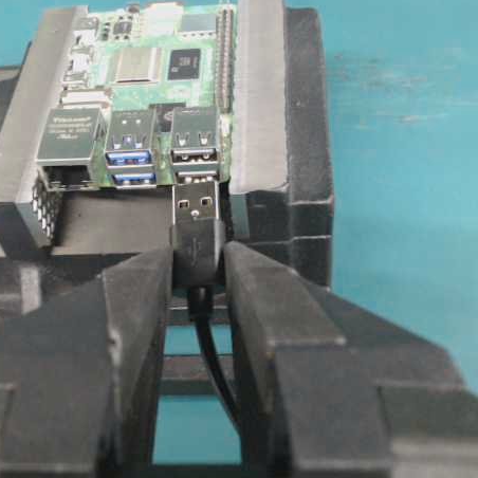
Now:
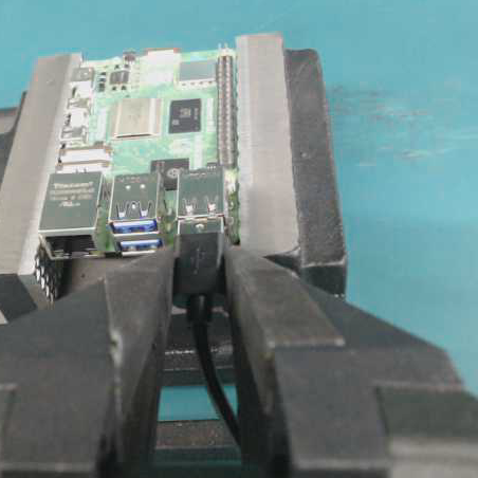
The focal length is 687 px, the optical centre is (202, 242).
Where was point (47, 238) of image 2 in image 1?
[44, 169]
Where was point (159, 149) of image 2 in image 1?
[157, 94]
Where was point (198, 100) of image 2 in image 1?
[197, 50]
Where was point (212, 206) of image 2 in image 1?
[204, 140]
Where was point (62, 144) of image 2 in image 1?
[64, 87]
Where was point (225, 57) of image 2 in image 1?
[226, 11]
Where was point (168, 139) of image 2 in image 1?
[167, 85]
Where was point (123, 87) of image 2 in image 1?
[125, 36]
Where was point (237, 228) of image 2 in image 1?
[228, 167]
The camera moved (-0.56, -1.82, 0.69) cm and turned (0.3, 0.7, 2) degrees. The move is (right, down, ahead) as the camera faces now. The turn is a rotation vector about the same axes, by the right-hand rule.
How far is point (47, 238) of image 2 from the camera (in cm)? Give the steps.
In image 1: (44, 169)
Lens distortion: small
Corrected for the turn = (44, 169) rotated by (-0.3, -0.7, -2) degrees = (33, 178)
Parallax in y = 178 - 238 = -60 px
Pixels from centre = 178 - 242 = -64 px
Depth = (focal length * move down - pixels from centre * move ahead) / parallax = (687 * (-1.82) - (-64) * 0.69) / (-60) = (-1250.34 - (-44.16)) / (-60) = -1206.18 / (-60) = 20.1 cm
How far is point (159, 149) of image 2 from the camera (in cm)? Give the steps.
In image 1: (157, 94)
Lens distortion: small
Corrected for the turn = (157, 94) rotated by (-0.3, -0.7, -2) degrees = (144, 99)
Parallax in y = 99 - 149 = -50 px
Pixels from centre = 99 - 242 = -143 px
Depth = (focal length * move down - pixels from centre * move ahead) / parallax = (687 * (-1.82) - (-143) * 0.69) / (-50) = (-1250.34 - (-98.67)) / (-50) = -1151.67 / (-50) = 23.0 cm
